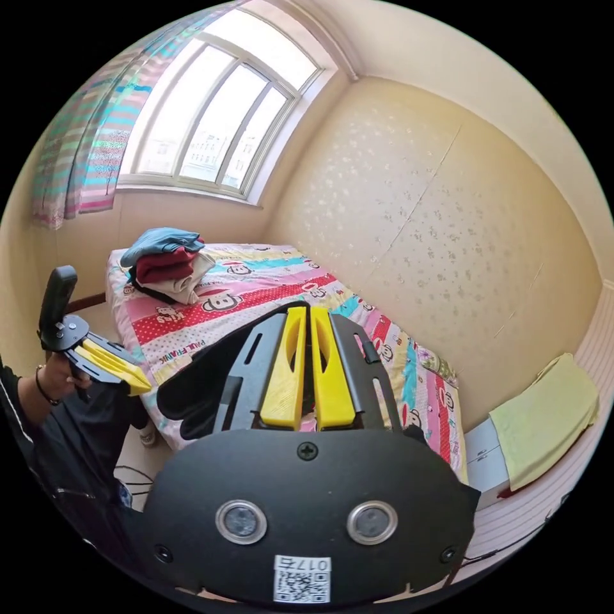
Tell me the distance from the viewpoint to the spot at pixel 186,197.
About 4.0 ft
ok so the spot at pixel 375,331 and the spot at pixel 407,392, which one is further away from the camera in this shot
The spot at pixel 375,331
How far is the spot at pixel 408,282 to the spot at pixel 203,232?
About 7.2 ft
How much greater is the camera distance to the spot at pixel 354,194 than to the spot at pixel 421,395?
About 2.0 ft
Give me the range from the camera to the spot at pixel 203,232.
About 5.3 ft
